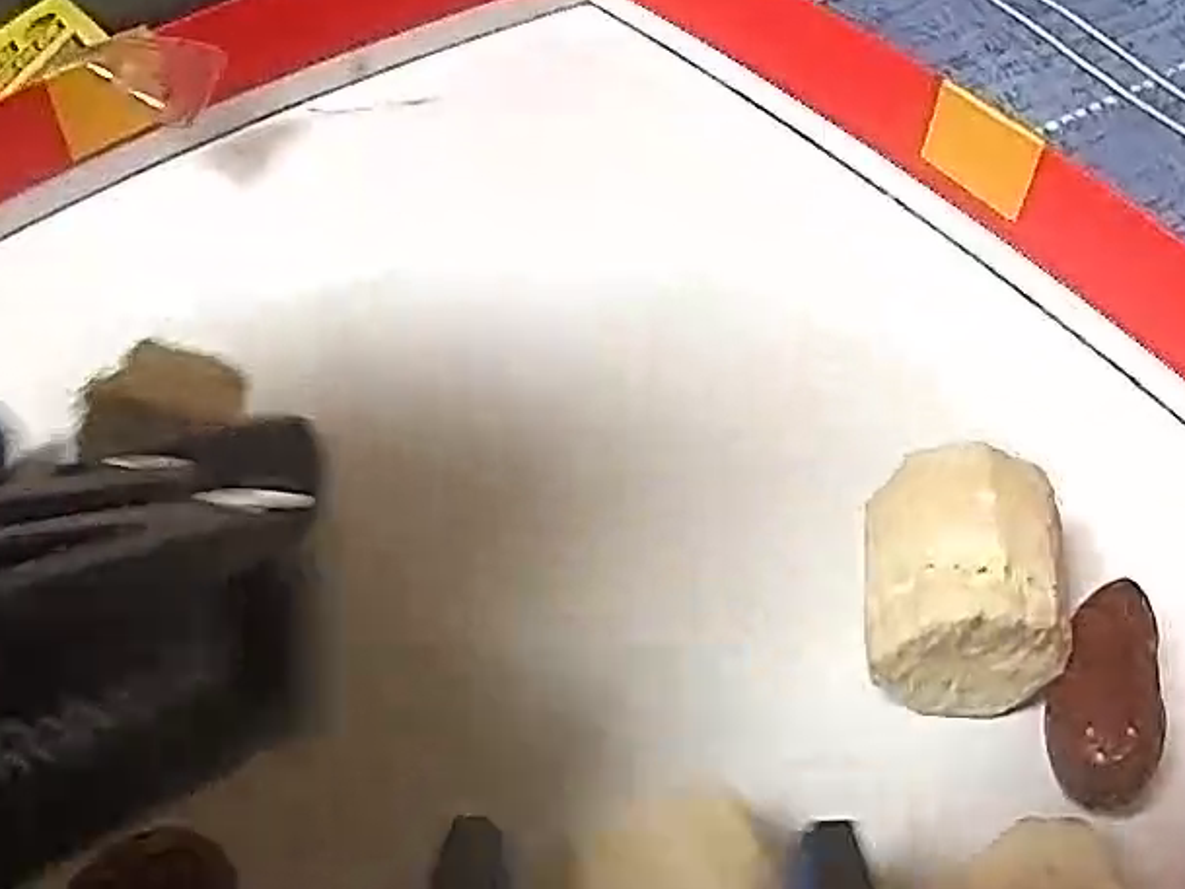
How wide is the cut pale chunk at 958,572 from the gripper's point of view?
0.025 metres
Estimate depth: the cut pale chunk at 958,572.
0.140 metres
